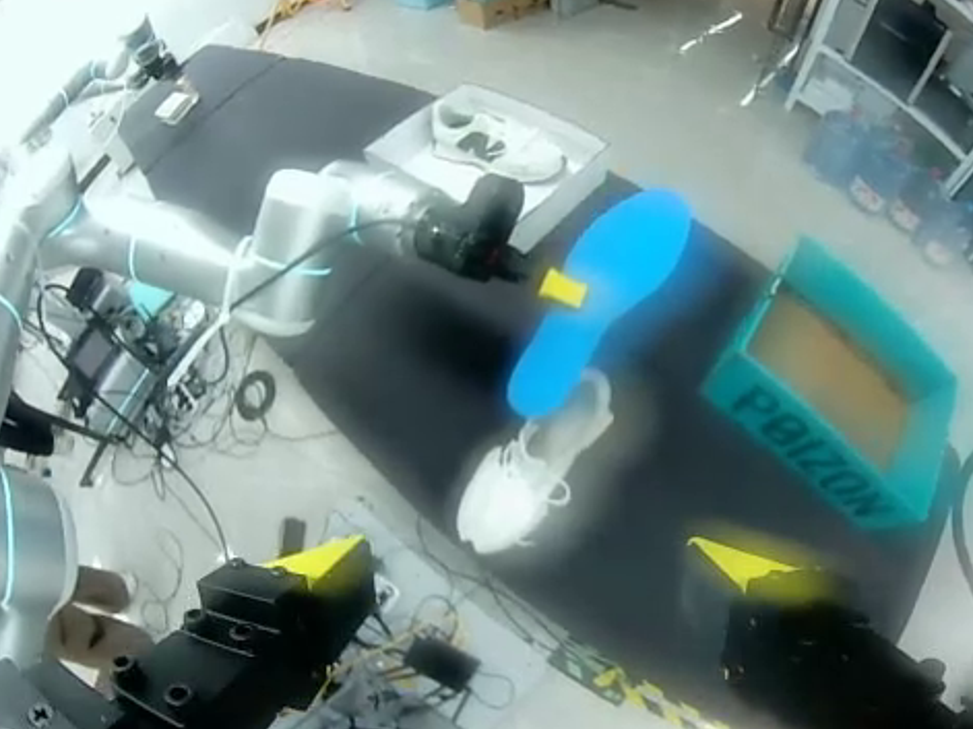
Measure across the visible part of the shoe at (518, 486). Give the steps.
Real span ≈ 27.2 cm
Edges: (464, 541), (610, 395)
Span in pixels = sqrt((610 - 464)^2 + (541 - 395)^2) = 206 px
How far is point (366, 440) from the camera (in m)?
0.633
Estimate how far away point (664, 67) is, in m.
2.174
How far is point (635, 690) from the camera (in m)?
1.101
